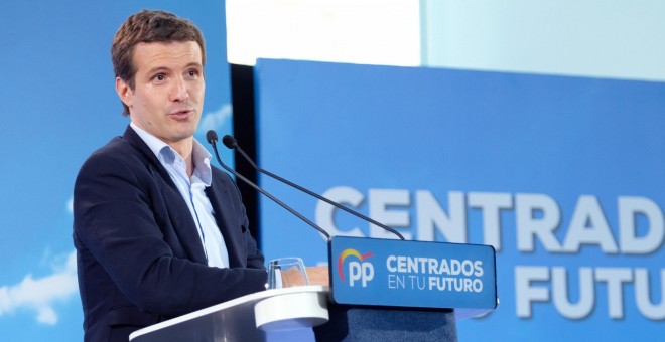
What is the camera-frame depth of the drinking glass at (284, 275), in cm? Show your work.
Opposite edges: (266, 282), (309, 282)
Real size across the line of sight ≈ 8.2 cm
Size in the image = 309 - 266 = 43 px
Focal length ≈ 2280 px
Distance from the camera = focal length × real size / size in the image = 2280 × 8.2 / 43 = 434.8 cm
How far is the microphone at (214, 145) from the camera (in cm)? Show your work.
Opposite edges: (206, 132), (326, 240)
Real size across the line of sight ≈ 37.6 cm
Size in the image = √((326 - 206)² + (240 - 132)²) = 161 px
Distance from the camera = focal length × real size / size in the image = 2280 × 37.6 / 161 = 532.5 cm
